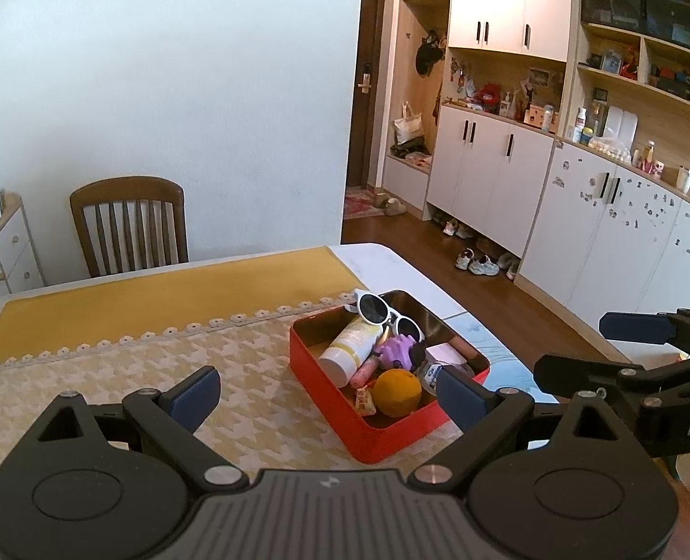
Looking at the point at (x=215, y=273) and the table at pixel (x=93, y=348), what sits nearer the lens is the table at pixel (x=93, y=348).
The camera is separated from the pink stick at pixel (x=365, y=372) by 0.406 m.
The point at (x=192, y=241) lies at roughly 1.254 m from the camera.
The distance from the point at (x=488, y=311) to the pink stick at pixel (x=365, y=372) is 1.639 m.
